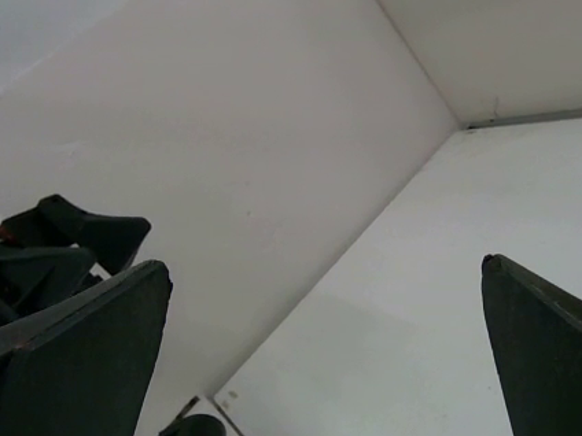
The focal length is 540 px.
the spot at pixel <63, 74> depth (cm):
80.7
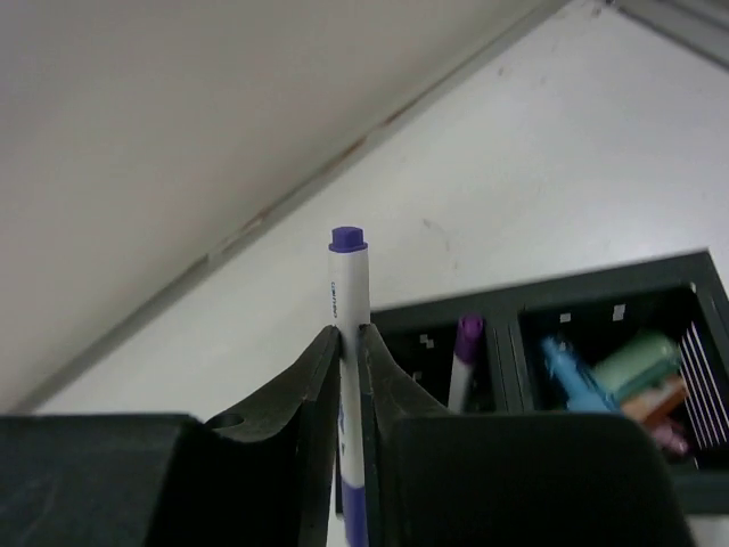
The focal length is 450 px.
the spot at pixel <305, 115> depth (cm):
46.2
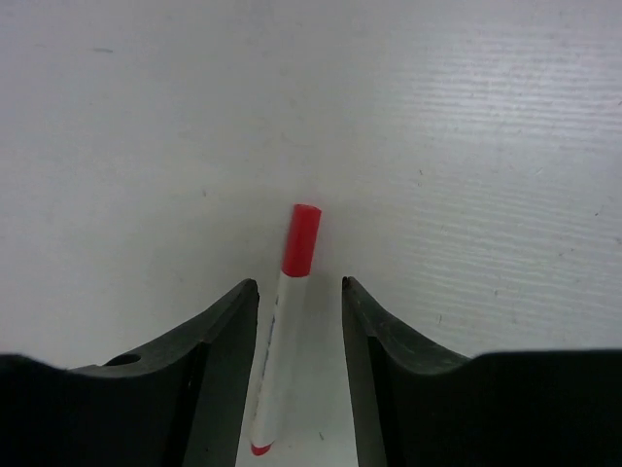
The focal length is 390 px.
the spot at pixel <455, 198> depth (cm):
15.8
